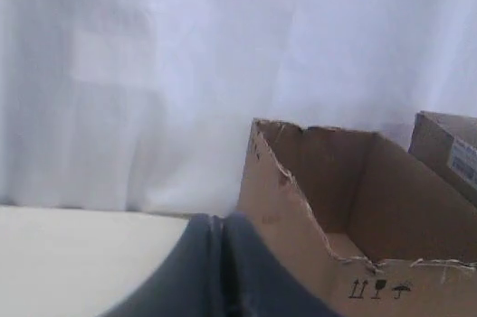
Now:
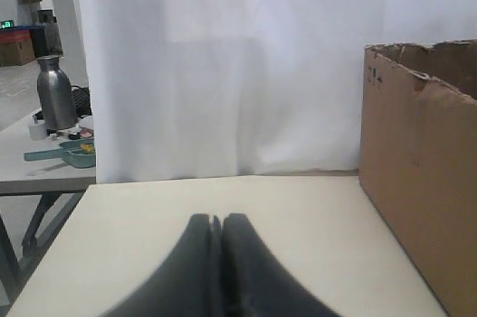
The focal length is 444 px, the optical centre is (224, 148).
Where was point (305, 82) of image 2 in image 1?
[198, 137]
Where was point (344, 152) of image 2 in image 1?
[224, 202]
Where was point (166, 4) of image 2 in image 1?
[74, 45]
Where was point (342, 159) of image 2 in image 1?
[222, 208]
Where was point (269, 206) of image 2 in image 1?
[147, 250]
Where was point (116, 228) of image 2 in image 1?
out of view
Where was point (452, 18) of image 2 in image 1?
[328, 104]
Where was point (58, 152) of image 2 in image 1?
out of view
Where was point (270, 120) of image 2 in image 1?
[162, 165]
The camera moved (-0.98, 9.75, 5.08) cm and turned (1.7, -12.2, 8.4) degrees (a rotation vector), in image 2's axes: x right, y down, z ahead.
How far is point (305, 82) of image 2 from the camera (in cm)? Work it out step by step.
Same point in image 1: (198, 137)
Lens distortion: small
Corrected for the turn = (198, 137) rotated by (-1.7, 12.2, -8.4) degrees = (292, 147)
Parallax in y = 147 - 82 = 65 px
Pixels from centre = 147 - 148 = -1 px
Depth = (focal length × move down - pixels from centre × move ahead) / parallax = (444 × 9.75 - (-1) × 5.08) / 65 = (4329 - (-5.08)) / 65 = 4334.08 / 65 = 66.7 cm
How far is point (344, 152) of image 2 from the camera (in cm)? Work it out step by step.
Same point in image 1: (224, 202)
Lens distortion: small
Corrected for the turn = (224, 202) rotated by (-1.7, 12.2, -8.4) degrees = (329, 209)
Parallax in y = 209 - 152 = 57 px
Pixels from centre = 209 - 148 = 61 px
Depth = (focal length × move down - pixels from centre × move ahead) / parallax = (444 × 9.75 - 61 × 5.08) / 57 = (4329 - 309.88) / 57 = 4019.12 / 57 = 70.5 cm
